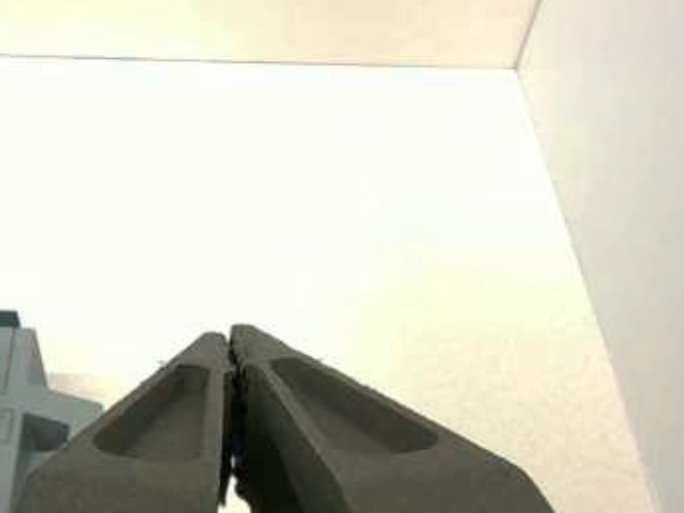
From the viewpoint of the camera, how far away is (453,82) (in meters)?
0.694

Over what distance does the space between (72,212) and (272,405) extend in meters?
0.481

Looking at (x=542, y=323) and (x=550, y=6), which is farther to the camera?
(x=550, y=6)

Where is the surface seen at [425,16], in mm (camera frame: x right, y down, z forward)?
(61, -185, 666)

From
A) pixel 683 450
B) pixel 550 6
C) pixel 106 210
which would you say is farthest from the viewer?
pixel 550 6

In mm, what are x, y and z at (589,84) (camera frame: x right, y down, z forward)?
(157, -114, 588)

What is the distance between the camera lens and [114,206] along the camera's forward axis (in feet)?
1.852

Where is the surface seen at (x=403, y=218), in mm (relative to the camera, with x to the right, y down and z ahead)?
(39, -27, 599)

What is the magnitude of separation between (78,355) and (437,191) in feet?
0.912

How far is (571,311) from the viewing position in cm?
57.3

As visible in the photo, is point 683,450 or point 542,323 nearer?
point 683,450

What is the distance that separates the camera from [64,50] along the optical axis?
64.2cm

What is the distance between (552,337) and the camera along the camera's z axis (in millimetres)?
558

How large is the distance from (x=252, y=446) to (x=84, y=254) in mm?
442

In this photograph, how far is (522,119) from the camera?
2.222 ft

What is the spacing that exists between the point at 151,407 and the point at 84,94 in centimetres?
57.4

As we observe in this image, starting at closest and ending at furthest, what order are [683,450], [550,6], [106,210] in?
[683,450] < [106,210] < [550,6]

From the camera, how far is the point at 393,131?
649 millimetres

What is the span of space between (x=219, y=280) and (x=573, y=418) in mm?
224

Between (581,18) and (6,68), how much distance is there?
1.389 feet

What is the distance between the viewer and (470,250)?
590 mm

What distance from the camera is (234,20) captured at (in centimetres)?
64.3

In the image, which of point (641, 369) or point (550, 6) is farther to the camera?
point (550, 6)
